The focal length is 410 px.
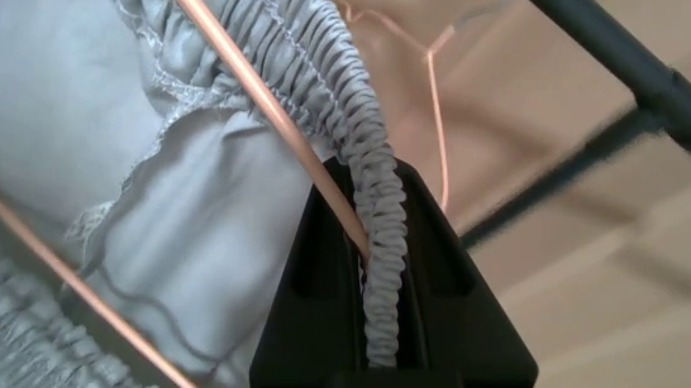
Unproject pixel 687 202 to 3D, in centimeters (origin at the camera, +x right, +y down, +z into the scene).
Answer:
(44.1, 1.1, 53.0)

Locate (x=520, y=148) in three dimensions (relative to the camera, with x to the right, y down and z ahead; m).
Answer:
(0.219, -0.057, 0.515)

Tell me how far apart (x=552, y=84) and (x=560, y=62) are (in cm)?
2.5

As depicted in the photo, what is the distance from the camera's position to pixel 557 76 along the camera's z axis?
1.455 feet

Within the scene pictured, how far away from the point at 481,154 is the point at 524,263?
226mm

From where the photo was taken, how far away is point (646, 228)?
569 mm

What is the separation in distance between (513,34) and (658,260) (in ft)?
1.39

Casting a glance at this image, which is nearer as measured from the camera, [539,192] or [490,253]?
[539,192]

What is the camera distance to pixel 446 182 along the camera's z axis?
1.881 ft

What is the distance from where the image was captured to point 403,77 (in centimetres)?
49.8

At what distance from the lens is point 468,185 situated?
0.56m

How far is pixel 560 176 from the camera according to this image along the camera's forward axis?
32.2cm

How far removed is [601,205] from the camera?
0.56m

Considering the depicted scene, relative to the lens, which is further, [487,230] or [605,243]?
[605,243]

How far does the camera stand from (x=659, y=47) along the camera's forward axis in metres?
0.40

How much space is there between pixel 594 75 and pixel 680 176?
7.56 inches

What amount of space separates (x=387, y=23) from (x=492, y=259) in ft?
1.32

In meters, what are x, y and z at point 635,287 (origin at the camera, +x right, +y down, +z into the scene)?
(0.452, 0.146, 0.643)

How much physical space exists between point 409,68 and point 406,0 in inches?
3.27

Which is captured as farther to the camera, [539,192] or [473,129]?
[473,129]

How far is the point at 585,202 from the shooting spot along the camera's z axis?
555 millimetres
